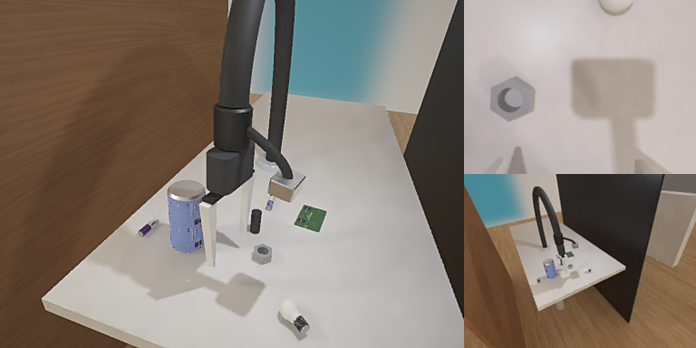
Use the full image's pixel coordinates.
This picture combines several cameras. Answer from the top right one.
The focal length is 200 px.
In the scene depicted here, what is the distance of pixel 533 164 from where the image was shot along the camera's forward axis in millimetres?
192

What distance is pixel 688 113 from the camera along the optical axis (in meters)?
0.193

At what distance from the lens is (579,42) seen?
0.175 m

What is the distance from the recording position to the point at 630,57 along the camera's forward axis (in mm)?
180

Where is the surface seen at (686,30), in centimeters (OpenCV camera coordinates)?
(9.4, -5.0, 18.0)

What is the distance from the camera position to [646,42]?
17.9 cm

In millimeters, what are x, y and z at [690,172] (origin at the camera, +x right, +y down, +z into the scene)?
(104, 80, 203)

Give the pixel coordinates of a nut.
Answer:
[503,106]

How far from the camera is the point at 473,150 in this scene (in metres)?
0.186

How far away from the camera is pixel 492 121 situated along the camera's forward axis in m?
0.182

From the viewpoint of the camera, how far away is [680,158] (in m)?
0.200
